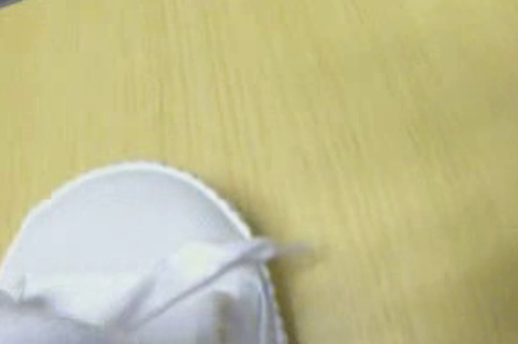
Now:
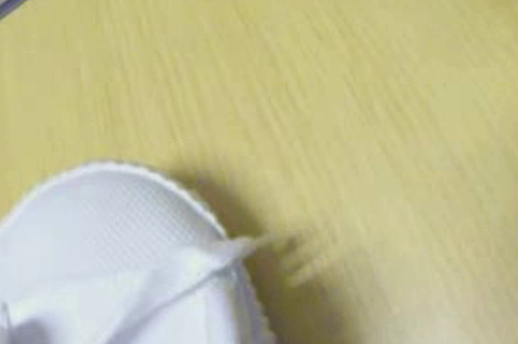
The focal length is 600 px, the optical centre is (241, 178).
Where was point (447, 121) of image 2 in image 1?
[491, 189]
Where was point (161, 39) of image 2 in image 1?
[226, 50]
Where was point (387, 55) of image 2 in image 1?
[447, 118]
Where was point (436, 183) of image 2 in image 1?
[472, 242]
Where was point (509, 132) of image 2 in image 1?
out of view
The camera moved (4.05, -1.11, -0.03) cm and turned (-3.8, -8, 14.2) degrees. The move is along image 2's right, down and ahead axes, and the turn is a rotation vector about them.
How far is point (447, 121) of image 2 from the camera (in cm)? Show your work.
Match in image 1: (491, 189)
Lens distortion: too large to triangulate
Estimated depth ≈ 16.5 cm
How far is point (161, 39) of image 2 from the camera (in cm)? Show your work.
Match in image 1: (226, 50)
Lens distortion: too large to triangulate
Estimated depth ≈ 22.4 cm
